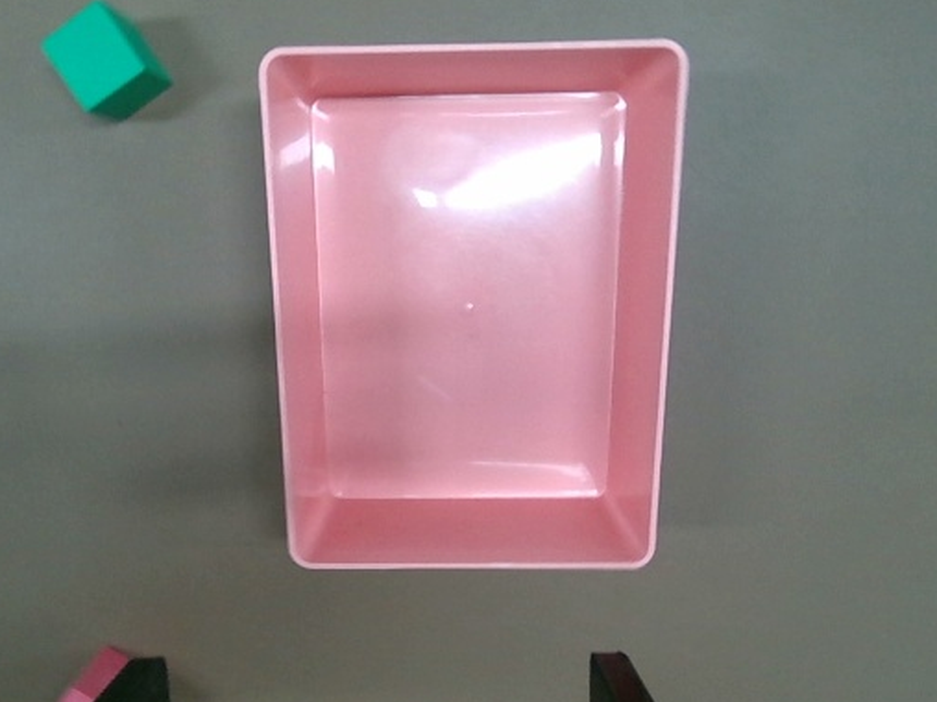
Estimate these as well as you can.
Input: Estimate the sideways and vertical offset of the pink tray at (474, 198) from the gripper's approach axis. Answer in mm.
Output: Right 47 mm, then up 164 mm
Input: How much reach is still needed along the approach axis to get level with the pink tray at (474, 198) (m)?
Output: 0.364 m
